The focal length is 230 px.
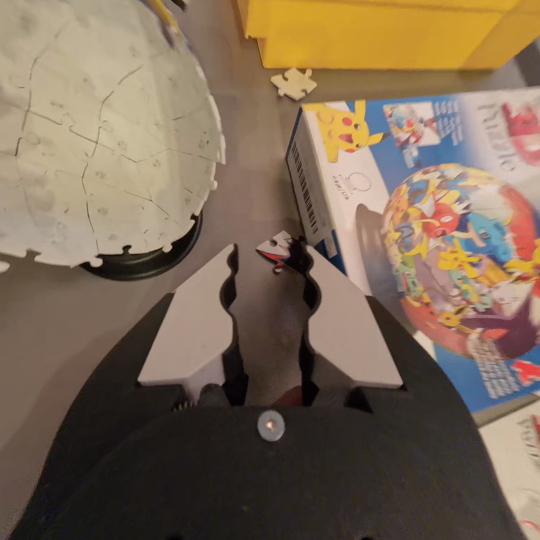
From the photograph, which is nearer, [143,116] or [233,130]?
[143,116]

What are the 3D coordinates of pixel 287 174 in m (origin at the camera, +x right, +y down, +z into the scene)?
(0.014, -0.077, 0.183)

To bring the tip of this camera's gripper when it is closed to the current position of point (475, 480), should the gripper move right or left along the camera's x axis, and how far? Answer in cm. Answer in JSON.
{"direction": "right", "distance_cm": 4.1}

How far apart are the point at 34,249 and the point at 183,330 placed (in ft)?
0.337

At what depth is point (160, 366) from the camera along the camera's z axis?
2.57 inches

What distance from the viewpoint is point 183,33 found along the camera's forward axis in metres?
0.192

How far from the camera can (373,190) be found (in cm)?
13.5

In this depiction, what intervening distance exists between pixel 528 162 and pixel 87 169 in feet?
0.950

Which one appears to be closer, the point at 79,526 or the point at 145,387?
the point at 79,526

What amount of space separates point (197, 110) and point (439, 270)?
0.158 metres

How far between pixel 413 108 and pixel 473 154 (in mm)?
50

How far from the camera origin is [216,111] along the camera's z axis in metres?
0.102

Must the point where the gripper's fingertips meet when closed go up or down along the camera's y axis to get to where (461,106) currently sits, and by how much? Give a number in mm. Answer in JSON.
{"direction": "up", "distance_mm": 98}

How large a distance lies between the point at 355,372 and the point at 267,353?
97 mm

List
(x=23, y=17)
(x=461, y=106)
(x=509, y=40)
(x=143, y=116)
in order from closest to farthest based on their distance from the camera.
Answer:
(x=23, y=17) < (x=143, y=116) < (x=461, y=106) < (x=509, y=40)

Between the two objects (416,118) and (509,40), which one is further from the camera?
(509,40)

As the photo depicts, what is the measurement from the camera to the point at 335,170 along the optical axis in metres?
0.134

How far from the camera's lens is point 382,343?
0.240 feet

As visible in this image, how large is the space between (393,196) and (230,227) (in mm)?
109

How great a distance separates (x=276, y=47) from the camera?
0.181 metres

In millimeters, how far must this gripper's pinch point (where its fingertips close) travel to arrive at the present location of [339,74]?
189

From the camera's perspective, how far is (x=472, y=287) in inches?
5.14

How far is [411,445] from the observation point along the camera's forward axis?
0.047m

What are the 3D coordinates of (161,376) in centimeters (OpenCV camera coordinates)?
(-3.0, 3.0, 6.3)

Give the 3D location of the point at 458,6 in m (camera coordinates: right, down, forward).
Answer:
(0.145, -0.203, 0.175)

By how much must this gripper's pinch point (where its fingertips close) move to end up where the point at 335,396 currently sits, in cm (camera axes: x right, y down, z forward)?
(1.7, 4.9, -9.3)

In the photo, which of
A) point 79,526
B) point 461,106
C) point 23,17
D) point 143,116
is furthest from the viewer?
point 461,106
